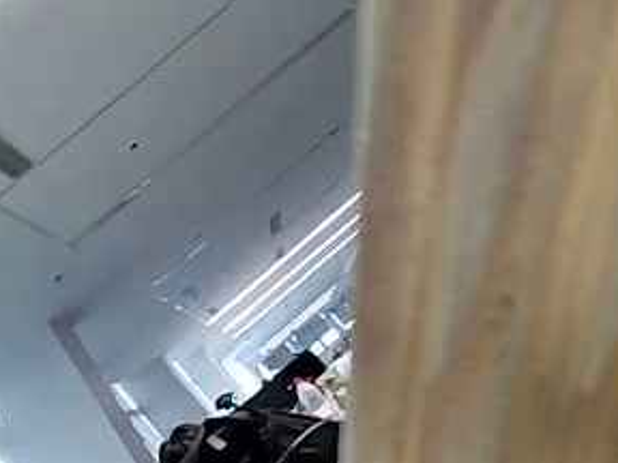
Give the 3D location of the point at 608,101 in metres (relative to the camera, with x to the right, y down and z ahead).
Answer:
(0.029, -0.012, 0.068)

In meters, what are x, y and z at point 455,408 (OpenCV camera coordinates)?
(0.018, 0.021, 0.076)

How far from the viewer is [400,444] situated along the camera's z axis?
0.074m

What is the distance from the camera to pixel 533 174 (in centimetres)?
7.3

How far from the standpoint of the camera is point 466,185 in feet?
0.247

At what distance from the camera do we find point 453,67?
0.236 feet

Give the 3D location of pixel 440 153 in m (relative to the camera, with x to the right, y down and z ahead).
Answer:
(0.014, -0.008, 0.075)

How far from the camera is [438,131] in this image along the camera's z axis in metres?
0.075

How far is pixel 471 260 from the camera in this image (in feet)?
0.253

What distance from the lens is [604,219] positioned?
7.6 cm

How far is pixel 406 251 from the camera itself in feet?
0.253

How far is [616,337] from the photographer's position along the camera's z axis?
0.263 feet

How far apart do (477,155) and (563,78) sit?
0.011 m
